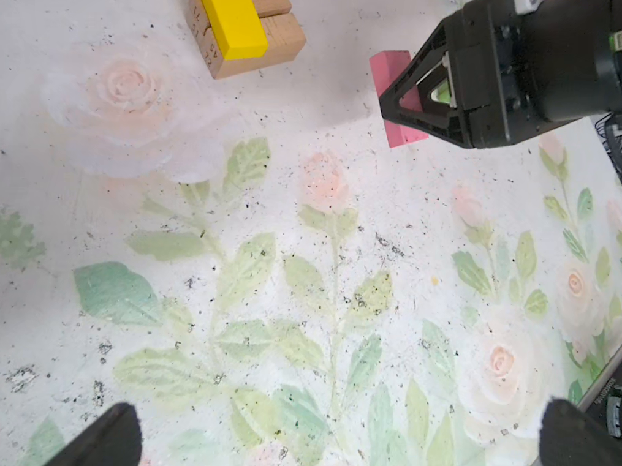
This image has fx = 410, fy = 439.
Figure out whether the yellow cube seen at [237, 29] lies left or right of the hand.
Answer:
left
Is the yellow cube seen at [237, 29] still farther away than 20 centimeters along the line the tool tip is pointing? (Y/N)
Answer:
Y
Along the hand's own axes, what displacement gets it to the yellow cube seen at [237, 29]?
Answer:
left by 6.9 centimeters, up by 5.4 centimeters and forward by 23.9 centimeters
